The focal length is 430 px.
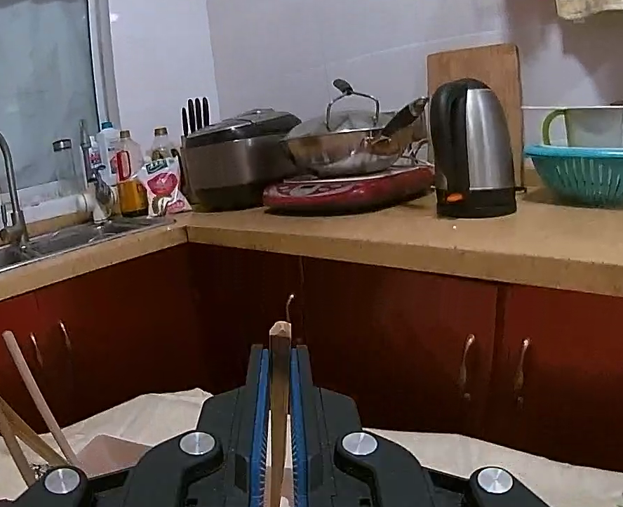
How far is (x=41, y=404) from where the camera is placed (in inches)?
10.00

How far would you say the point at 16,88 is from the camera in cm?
121.5

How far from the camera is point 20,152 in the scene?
1250mm

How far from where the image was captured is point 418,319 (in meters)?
0.609

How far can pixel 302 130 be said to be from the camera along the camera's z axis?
92.2 cm

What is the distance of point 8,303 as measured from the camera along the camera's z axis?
0.680m

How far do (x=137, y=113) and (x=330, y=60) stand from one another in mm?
715

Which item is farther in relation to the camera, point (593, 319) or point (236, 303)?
point (236, 303)

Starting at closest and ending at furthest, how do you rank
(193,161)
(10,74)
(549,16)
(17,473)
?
(17,473) < (549,16) < (193,161) < (10,74)

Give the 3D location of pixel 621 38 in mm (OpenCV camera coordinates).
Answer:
(708, -476, 697)

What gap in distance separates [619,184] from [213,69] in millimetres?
1522

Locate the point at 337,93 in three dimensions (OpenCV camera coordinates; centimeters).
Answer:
(8.6, -49.0, 126.9)

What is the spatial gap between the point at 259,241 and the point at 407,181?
0.344 metres

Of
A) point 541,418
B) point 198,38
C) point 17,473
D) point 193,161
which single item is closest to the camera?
point 17,473

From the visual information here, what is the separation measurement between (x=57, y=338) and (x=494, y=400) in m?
0.805

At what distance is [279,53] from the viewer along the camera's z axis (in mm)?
1380

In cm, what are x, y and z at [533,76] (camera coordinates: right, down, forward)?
(53.8, -41.9, 87.7)

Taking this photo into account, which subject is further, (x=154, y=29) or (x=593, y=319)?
(x=154, y=29)

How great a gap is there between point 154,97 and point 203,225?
2.636 feet

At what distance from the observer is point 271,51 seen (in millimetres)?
1404

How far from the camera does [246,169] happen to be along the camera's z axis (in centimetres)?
104.8

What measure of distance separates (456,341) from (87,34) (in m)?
1.669
